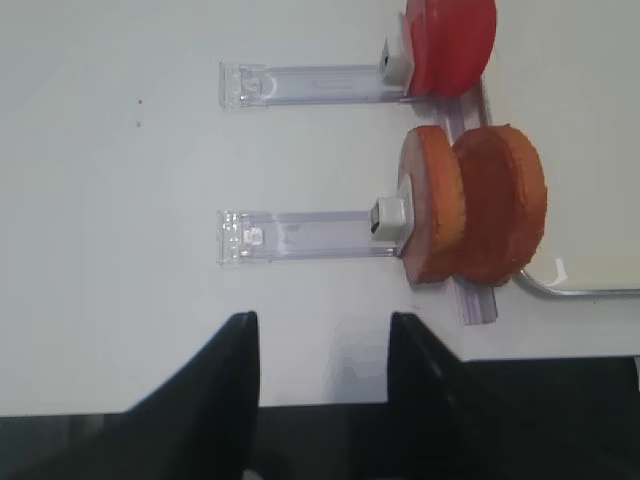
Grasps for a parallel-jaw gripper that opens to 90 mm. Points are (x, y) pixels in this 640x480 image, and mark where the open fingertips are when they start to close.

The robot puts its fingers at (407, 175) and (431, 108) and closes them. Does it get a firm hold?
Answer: No

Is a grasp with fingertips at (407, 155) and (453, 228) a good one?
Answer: No

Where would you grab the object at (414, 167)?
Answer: [[387, 186], [478, 216]]

